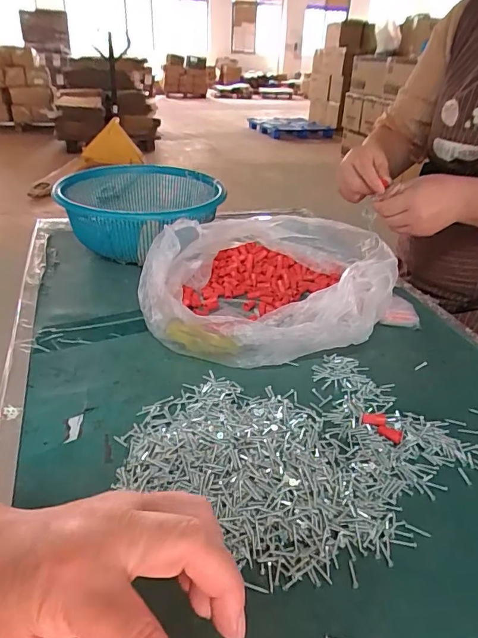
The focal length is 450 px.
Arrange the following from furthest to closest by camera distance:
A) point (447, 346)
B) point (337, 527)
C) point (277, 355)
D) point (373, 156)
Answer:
point (373, 156)
point (447, 346)
point (277, 355)
point (337, 527)

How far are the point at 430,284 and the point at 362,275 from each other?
0.915 feet

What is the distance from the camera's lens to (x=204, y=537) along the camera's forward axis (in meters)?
0.191

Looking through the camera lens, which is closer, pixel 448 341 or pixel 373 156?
pixel 448 341

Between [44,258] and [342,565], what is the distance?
2.236 ft

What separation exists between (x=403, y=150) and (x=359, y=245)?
14.21 inches

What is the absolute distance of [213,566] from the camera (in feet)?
0.610

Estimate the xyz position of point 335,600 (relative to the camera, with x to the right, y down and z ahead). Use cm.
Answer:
(6.7, 19.7, 31.6)

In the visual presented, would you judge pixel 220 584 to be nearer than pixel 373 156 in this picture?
Yes

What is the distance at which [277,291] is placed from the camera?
0.696 metres

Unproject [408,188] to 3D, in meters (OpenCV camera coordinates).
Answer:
(0.241, -0.186, 0.644)

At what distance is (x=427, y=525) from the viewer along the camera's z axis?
0.370 metres

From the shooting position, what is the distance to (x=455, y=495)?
0.399m

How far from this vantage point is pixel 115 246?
763 millimetres

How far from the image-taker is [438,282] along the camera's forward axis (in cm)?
81.3

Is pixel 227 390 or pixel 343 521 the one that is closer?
pixel 343 521

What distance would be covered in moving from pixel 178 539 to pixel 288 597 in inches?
7.08

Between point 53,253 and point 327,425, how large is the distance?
589 mm

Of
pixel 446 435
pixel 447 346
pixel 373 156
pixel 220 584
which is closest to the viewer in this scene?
pixel 220 584

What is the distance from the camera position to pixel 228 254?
0.775 metres

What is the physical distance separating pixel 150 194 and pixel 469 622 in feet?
3.000

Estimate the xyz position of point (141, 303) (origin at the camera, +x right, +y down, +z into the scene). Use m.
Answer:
(-0.135, -0.021, 0.625)

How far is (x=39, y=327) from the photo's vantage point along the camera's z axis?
23.85 inches
